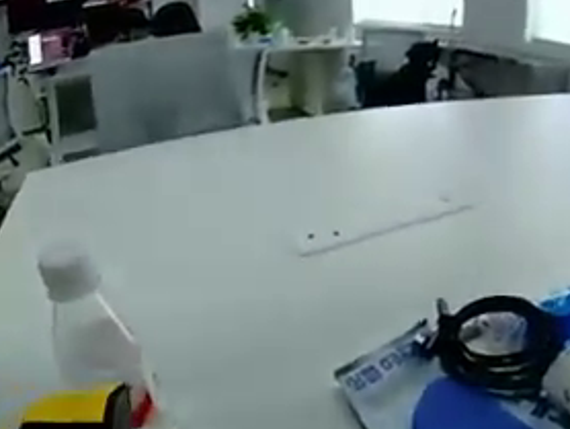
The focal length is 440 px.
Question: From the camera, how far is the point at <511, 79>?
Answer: Roughly 2.26m from the viewpoint.

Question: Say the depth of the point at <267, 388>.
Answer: 0.34m from the camera.

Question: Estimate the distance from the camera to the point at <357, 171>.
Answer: The camera is 0.75m from the point at <357, 171>.

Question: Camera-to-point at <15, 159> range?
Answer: That's 2.47m.

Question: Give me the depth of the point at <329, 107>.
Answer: Looks like 3.58m.

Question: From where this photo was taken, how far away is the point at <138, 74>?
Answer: 1.15m from the camera.

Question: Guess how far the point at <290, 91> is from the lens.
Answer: It's 4.32m away.

